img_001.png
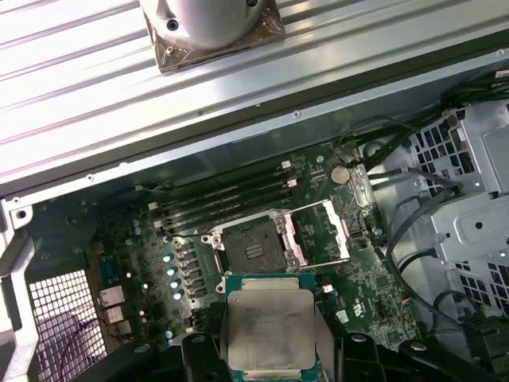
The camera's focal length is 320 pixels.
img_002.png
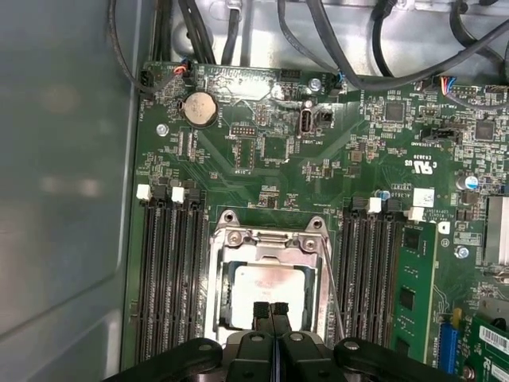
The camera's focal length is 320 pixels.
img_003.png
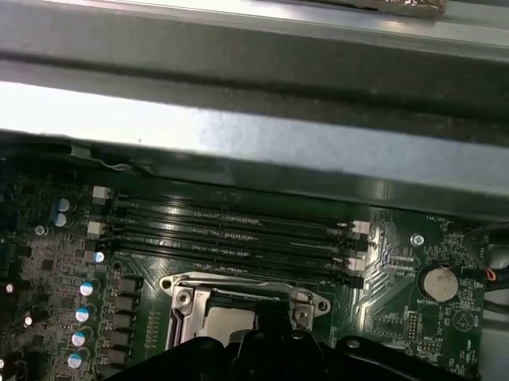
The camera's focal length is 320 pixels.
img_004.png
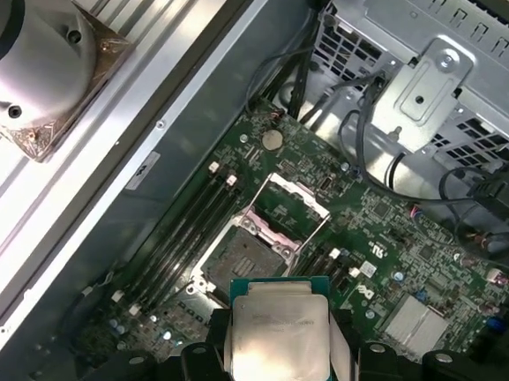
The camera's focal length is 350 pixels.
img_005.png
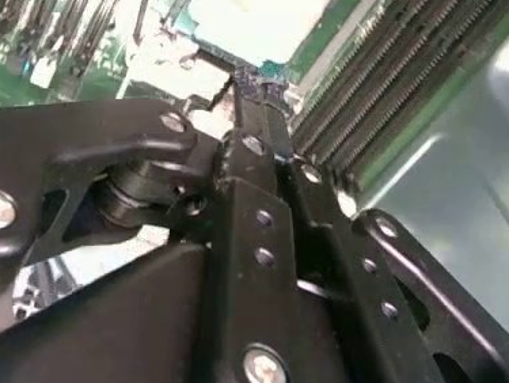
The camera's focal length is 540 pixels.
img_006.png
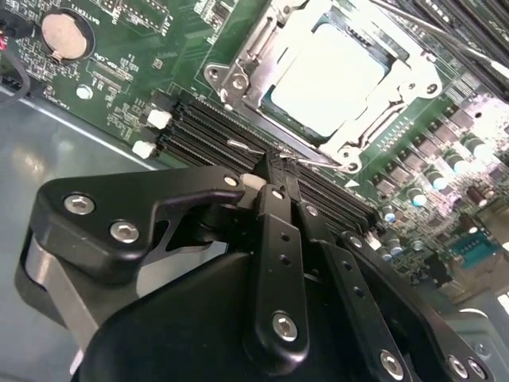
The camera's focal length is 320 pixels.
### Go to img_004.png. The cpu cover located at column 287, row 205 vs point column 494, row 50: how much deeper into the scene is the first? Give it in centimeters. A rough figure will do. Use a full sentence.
How much farther the cpu cover located at column 287, row 205 is than point column 494, row 50 from the camera: 8 centimetres.

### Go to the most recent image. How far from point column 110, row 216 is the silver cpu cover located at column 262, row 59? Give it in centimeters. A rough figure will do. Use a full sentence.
The silver cpu cover located at column 262, row 59 and point column 110, row 216 are 11 centimetres apart.

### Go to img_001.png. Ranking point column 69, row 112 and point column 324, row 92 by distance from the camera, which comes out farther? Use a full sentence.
When point column 69, row 112 and point column 324, row 92 are compared by camera distance, the farther is point column 69, row 112.

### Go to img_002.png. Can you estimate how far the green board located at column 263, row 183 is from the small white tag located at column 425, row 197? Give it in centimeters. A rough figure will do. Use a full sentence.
Measured in 3D, the distance from the small white tag located at column 425, row 197 to the green board located at column 263, row 183 is 10 centimetres.

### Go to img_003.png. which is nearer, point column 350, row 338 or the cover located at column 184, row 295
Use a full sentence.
Of point column 350, row 338 and the cover located at column 184, row 295, the lower depth value goes to point column 350, row 338.

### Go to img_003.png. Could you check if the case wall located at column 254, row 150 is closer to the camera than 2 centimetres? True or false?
false

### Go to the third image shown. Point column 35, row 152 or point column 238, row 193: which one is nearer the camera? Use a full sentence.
Out of point column 35, row 152 and point column 238, row 193, closest to the camera is point column 35, row 152.

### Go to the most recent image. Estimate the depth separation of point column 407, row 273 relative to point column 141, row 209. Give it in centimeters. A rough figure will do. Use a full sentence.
The depth of point column 407, row 273 minus the depth of point column 141, row 209 comes out to 16 centimetres.

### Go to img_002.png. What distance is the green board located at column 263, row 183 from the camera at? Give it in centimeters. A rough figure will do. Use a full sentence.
The range from the camera to the green board located at column 263, row 183 is 20 centimetres.

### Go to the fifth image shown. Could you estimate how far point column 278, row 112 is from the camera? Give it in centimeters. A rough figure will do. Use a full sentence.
From the lens, point column 278, row 112 is about 15 centimetres away.

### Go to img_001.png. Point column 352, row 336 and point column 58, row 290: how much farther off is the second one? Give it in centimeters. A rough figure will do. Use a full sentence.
Point column 58, row 290 is more remote from the camera than point column 352, row 336 by 15 centimetres.

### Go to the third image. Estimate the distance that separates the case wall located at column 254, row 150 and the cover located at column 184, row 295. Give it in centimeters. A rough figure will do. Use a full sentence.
The vector from the case wall located at column 254, row 150 to the cover located at column 184, row 295 has a length of 16 centimetres.

